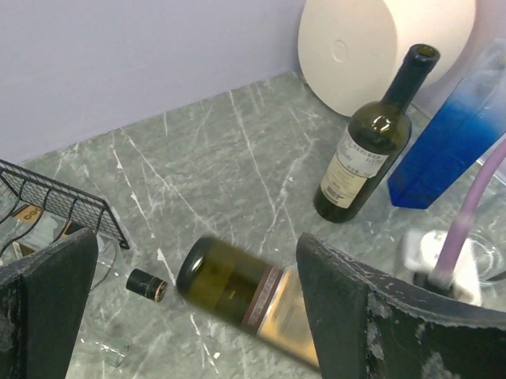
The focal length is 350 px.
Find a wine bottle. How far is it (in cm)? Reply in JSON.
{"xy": [237, 287], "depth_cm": 30.8}
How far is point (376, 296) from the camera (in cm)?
8.3
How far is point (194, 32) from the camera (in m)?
0.601
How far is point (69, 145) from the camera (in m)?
0.651
